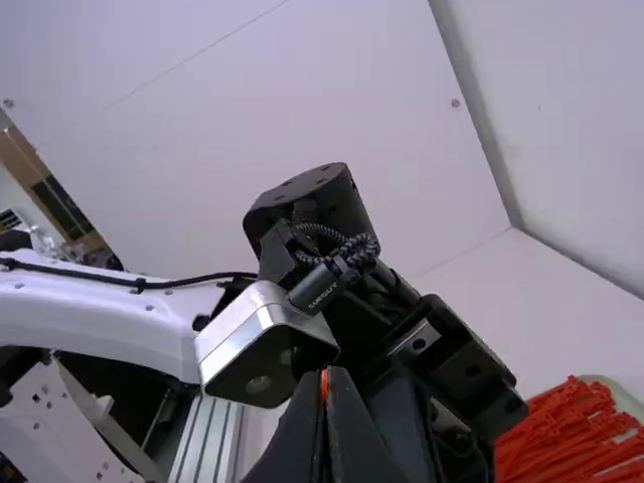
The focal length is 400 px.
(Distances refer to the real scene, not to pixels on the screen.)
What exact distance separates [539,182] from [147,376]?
2.162 meters

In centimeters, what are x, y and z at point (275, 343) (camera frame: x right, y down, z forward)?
(-1.7, 3.4, 13.8)

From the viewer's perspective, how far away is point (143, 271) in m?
0.832

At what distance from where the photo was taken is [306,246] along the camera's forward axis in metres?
0.162

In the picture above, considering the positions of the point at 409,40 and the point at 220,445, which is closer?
the point at 220,445

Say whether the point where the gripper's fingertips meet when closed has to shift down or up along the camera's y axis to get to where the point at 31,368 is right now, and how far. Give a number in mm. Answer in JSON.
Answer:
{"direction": "down", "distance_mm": 72}

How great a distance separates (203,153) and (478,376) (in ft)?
2.299

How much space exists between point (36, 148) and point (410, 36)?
0.728 m

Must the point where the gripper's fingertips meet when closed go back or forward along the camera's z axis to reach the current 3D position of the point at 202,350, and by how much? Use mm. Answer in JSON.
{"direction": "forward", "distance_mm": 51}

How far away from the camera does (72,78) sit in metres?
0.696

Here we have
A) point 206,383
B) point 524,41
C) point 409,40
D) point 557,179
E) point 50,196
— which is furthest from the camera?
point 50,196

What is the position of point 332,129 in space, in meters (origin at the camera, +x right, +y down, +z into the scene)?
(0.018, -0.228, 0.770)

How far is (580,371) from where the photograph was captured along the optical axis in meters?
0.511

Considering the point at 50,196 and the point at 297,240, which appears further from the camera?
the point at 50,196

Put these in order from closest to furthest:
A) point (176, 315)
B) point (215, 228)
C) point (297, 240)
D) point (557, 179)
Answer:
point (297, 240) < point (176, 315) < point (557, 179) < point (215, 228)

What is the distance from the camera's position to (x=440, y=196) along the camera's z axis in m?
0.841

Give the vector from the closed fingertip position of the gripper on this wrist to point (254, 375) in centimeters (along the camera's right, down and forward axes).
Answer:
(-2.6, 1.2, 4.9)

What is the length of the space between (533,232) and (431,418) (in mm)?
808

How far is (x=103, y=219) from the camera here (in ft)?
2.586

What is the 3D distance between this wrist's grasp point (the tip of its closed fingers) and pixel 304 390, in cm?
1.7

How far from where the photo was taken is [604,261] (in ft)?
2.125

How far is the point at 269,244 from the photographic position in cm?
16.8

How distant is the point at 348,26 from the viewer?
71.1 centimetres

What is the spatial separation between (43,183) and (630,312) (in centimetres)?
294.0

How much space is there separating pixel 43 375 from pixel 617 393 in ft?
2.001

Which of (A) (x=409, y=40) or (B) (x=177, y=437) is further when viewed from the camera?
(B) (x=177, y=437)

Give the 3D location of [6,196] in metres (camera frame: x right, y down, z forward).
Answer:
(-2.427, -0.379, 2.991)
